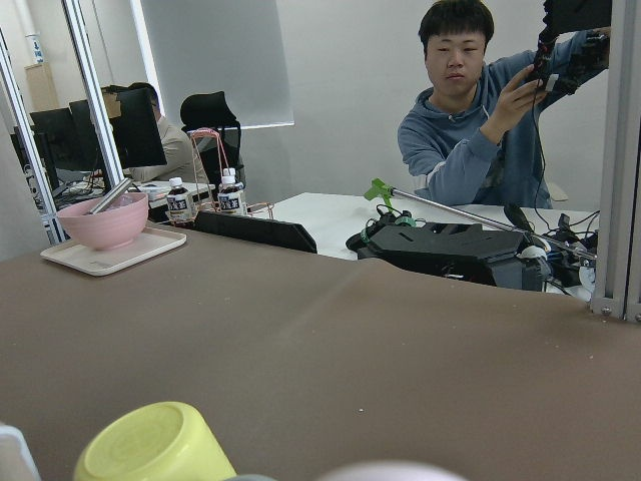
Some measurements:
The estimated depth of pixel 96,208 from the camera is 1072 millimetres.
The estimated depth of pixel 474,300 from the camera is 607 millimetres.
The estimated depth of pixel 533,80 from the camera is 1123 millimetres.
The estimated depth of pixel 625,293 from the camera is 506 millimetres.
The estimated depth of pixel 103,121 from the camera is 1213 millimetres.
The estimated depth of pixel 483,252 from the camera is 704 millimetres.
